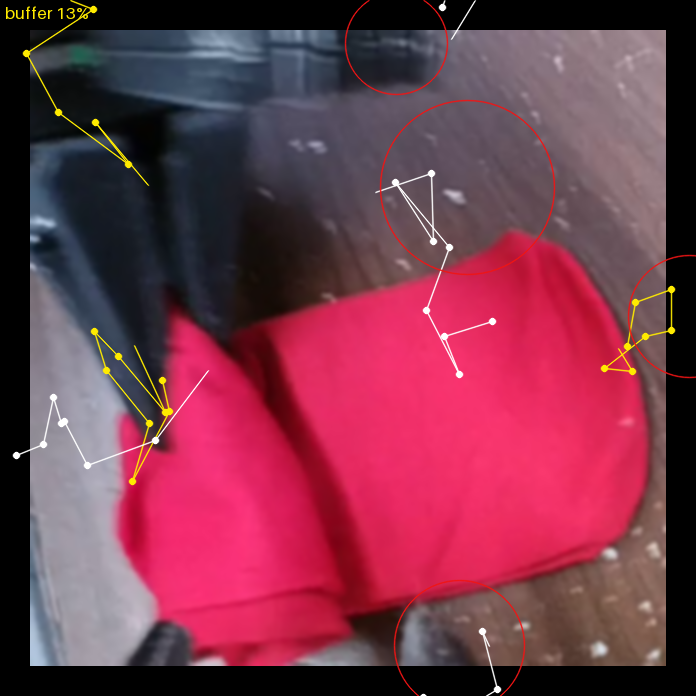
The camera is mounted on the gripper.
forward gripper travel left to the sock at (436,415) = 0.072 m
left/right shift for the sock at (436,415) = right by 0.035 m
